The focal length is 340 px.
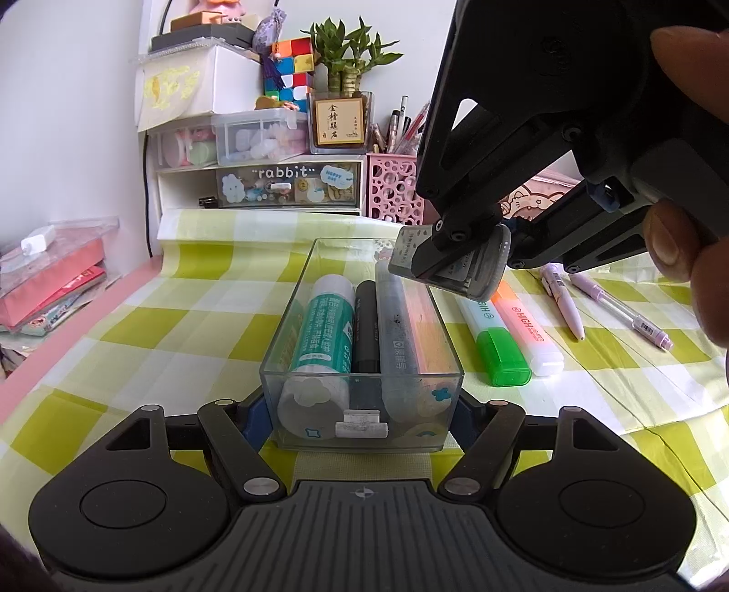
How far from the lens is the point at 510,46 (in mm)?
51

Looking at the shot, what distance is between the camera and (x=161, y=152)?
27.9cm

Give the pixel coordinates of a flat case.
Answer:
(410, 246)

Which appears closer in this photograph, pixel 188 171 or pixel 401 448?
pixel 401 448

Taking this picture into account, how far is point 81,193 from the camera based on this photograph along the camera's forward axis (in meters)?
0.422

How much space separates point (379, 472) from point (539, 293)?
0.751 ft

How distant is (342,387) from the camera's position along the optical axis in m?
0.112

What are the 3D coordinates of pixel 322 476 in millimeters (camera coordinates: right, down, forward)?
(-16, 67, 123)

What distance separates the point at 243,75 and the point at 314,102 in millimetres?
92

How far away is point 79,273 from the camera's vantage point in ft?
1.322

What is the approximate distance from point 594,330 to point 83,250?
25.83 inches

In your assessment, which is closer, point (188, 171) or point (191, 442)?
point (191, 442)

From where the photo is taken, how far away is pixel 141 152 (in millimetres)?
283

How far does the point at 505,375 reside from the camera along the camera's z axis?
169 millimetres

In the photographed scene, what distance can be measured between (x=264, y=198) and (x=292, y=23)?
26.9cm

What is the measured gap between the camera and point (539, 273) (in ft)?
1.038

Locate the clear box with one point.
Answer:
[291, 318]

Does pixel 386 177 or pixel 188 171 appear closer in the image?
pixel 188 171

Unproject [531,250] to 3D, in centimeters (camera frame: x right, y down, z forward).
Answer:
(6.9, -2.4, 12.8)
